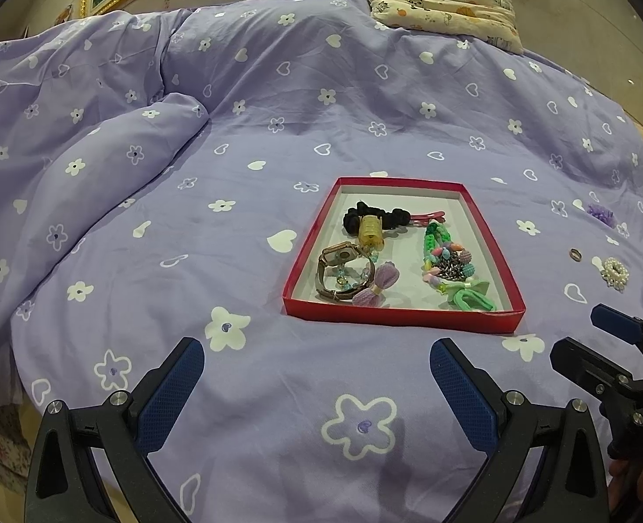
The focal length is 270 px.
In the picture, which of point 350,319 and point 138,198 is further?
point 138,198

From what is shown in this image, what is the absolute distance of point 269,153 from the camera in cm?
53.7

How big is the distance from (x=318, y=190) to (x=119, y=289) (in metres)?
0.33

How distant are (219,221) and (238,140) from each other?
12.63 inches

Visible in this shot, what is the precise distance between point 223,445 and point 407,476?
114 mm

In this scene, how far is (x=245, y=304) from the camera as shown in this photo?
0.23m

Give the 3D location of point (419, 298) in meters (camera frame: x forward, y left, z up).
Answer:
(0.241, -0.092, -0.035)

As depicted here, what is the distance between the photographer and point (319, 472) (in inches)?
4.60

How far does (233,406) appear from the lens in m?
0.16

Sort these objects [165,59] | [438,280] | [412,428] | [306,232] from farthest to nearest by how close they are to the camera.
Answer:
1. [165,59]
2. [306,232]
3. [438,280]
4. [412,428]

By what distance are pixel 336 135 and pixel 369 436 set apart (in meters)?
0.56

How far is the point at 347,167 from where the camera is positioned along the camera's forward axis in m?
0.50

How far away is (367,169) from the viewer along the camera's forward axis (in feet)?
1.61

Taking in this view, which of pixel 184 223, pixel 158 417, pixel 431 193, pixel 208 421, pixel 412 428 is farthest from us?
pixel 431 193

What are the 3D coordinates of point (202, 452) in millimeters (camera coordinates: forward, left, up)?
(133, 78, -126)

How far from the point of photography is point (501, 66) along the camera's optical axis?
1.449 ft

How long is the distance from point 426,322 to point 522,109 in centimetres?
66.3

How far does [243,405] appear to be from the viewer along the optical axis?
15.9cm

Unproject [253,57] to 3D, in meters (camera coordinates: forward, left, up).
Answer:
(0.526, 0.169, 0.516)

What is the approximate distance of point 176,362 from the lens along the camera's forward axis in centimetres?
8.2

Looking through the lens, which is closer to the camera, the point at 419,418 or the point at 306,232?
the point at 419,418

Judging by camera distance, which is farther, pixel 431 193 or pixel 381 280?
pixel 431 193

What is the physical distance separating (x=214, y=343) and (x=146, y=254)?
0.641 ft
